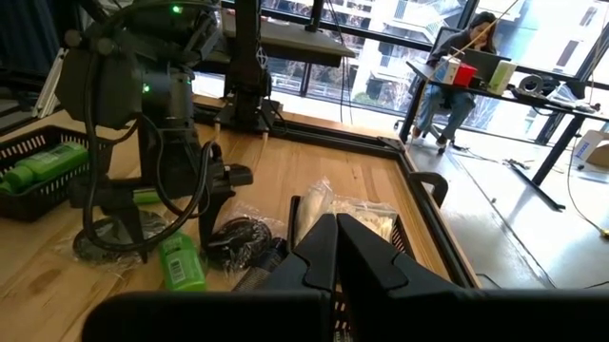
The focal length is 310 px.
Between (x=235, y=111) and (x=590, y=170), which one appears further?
(x=590, y=170)

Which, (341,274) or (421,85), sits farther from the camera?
(421,85)

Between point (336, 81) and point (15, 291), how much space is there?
3.462 meters

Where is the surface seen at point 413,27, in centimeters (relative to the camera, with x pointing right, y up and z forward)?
(108.4, 152.1, 323.8)

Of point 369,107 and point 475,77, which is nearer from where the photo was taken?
point 475,77

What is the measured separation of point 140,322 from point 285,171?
557mm

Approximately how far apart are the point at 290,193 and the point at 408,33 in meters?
3.304

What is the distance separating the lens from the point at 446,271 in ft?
1.434

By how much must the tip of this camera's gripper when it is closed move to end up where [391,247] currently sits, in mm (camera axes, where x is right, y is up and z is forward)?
(10, -1, -32)

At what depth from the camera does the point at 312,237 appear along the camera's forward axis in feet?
0.274

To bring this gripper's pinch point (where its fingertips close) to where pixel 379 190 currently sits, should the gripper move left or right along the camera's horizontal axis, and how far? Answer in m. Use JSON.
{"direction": "right", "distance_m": 0.122}

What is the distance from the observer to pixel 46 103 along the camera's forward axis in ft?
1.940

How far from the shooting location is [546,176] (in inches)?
111.80

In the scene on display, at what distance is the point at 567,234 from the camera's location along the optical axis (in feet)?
7.336

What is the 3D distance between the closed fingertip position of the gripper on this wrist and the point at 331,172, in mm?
514

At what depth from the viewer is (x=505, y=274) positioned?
1.738 meters

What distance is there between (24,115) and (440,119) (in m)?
3.280

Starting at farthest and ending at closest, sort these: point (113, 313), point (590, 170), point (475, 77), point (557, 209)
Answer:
1. point (590, 170)
2. point (557, 209)
3. point (475, 77)
4. point (113, 313)

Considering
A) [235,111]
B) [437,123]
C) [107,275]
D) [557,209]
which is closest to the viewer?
[107,275]

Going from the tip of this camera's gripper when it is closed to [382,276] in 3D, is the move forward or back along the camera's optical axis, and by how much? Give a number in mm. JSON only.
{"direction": "back", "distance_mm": 47}

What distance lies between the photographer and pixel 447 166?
2.877m

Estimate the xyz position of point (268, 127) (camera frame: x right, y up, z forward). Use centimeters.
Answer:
(-9.4, 9.8, 69.8)

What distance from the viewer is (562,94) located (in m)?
2.407

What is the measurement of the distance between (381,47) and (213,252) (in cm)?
341.3

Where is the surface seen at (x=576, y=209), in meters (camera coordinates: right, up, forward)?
(2.273, -0.330, 2.617)

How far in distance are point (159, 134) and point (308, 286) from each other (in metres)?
0.279

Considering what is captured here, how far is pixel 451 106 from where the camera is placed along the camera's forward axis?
279.1 centimetres
